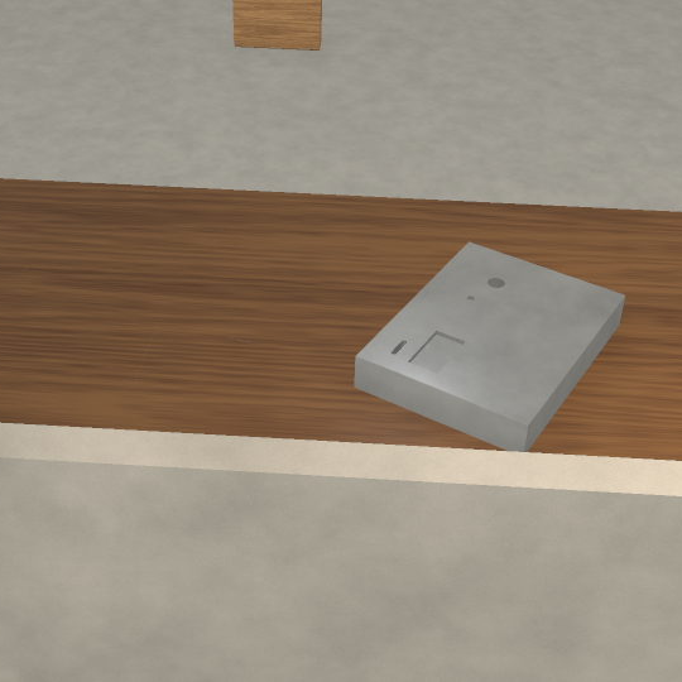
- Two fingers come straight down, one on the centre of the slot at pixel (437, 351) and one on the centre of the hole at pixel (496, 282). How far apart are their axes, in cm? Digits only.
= 12.3
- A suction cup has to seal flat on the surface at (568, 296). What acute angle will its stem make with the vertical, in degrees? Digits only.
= 0
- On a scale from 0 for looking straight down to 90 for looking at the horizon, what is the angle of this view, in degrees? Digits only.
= 52
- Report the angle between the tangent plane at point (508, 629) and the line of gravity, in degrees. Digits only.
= 0
